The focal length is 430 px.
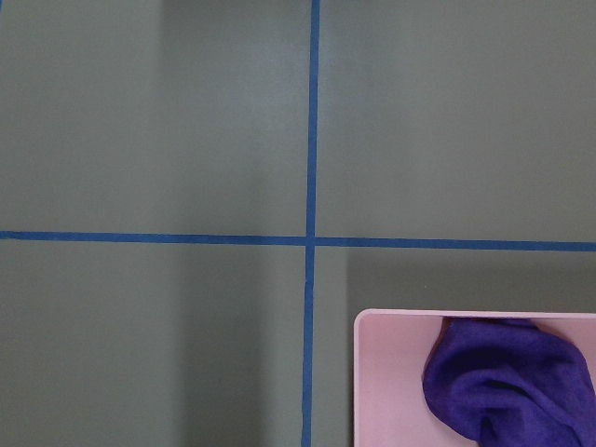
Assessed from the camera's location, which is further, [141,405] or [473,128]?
[473,128]

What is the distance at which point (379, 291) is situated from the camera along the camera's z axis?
472 millimetres

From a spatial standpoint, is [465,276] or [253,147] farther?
[253,147]

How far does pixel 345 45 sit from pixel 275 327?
342 mm

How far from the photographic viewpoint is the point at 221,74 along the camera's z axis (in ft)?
1.700

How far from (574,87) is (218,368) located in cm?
51.8

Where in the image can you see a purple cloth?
(507, 373)

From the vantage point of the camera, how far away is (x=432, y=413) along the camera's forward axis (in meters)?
0.440

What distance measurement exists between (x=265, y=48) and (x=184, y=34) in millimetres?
102

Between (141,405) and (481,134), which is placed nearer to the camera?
(141,405)

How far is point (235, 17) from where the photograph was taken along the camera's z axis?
53.0 cm

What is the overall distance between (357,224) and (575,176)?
25.2 centimetres

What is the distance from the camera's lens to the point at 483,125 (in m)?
0.498

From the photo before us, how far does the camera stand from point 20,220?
498mm

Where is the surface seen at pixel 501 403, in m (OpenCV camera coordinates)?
(0.185, 0.167, 0.394)

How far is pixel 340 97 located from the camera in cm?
50.9

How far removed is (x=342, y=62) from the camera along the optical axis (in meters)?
0.516

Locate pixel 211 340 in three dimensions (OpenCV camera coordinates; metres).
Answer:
(-0.095, 0.129, 0.470)
